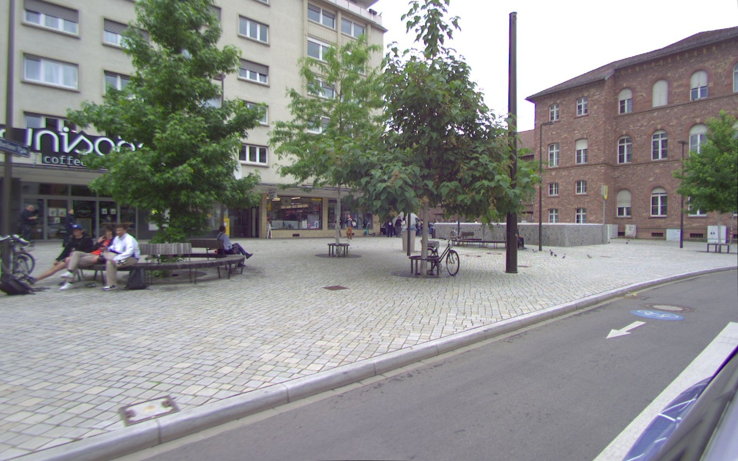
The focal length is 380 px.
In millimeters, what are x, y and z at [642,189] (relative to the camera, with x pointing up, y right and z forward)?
(3330, 26632, 36470)

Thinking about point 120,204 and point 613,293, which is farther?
point 120,204

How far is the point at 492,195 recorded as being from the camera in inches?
364

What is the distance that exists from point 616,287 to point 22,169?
2287cm

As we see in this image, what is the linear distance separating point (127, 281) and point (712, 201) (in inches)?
1115

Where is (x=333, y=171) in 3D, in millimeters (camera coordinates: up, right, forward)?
(1332, -782, 9596)

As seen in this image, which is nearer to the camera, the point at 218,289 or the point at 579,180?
the point at 218,289

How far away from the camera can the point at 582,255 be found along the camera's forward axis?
62.5 ft

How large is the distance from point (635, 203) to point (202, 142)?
40.4 metres

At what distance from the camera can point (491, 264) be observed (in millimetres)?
14218

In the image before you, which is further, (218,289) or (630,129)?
(630,129)

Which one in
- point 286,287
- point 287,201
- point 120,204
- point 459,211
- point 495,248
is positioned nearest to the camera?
point 286,287

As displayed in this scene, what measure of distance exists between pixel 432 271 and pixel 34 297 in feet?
30.7

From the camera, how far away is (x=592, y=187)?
37.4 m

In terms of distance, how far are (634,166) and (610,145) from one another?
2911mm

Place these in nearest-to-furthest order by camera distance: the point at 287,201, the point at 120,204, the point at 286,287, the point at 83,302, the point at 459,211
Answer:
the point at 83,302
the point at 286,287
the point at 120,204
the point at 459,211
the point at 287,201

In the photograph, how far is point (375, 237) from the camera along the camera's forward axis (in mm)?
29560

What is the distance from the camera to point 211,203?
430 inches

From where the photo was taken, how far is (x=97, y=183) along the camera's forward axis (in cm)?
888

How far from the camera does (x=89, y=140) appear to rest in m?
18.6

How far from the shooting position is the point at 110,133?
30.2 ft

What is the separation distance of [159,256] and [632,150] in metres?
48.3

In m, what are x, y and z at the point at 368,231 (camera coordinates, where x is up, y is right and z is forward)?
(-0.40, 0.33, 32.09)
